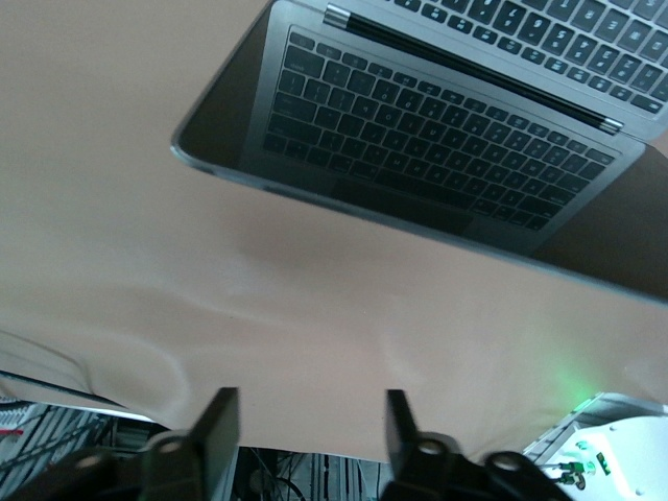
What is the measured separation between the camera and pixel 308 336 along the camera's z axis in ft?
1.45

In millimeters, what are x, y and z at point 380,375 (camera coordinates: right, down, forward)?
(52, 145, 487)

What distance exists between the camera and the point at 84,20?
0.26 metres

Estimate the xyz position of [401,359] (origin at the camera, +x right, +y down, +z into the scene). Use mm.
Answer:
(75, 122, 470)

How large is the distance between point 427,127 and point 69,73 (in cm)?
25.5

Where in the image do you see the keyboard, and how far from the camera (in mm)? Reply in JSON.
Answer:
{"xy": [438, 125], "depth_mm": 300}

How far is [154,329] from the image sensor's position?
43.1cm

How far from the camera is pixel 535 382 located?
1.654 ft

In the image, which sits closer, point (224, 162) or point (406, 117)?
point (224, 162)

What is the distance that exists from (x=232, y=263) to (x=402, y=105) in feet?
0.67

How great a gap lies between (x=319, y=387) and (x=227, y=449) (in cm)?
36.9

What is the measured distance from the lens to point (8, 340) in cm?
44.1

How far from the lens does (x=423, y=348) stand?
1.503 feet

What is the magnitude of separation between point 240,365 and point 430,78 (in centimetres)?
36.2

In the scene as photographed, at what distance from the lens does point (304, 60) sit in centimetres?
27.1

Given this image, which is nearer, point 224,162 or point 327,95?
point 224,162

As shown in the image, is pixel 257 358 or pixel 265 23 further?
pixel 257 358

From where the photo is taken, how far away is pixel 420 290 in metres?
0.41
